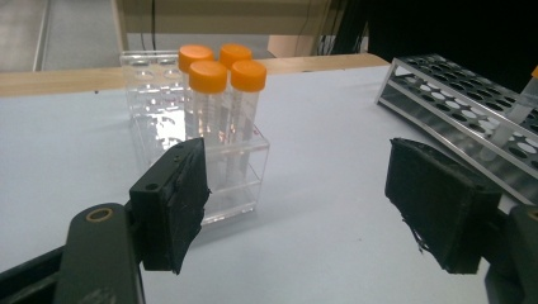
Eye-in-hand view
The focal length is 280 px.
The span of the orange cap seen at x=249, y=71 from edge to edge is 0.020 m.
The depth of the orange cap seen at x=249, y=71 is 0.157 m.
